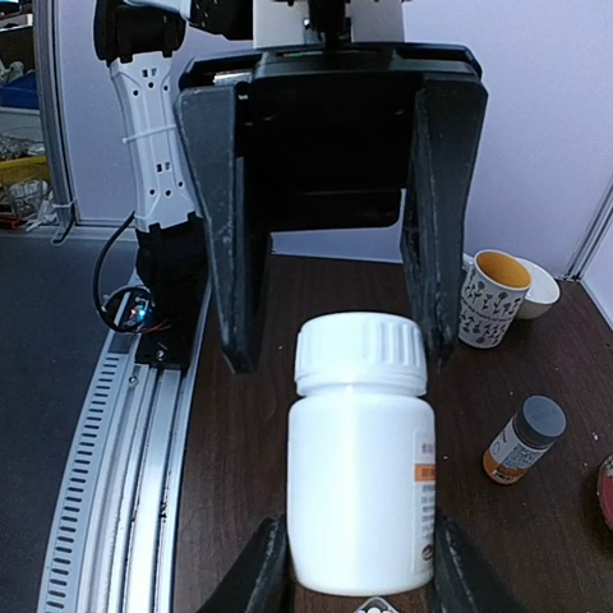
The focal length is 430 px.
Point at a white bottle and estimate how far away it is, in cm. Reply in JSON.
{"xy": [363, 427], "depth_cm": 8.0}
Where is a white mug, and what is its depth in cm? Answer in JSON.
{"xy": [498, 299], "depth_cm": 54.7}
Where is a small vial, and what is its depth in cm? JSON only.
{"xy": [535, 427], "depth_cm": 38.7}
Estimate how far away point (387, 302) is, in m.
0.659
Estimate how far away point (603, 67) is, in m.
0.581
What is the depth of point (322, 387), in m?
0.087
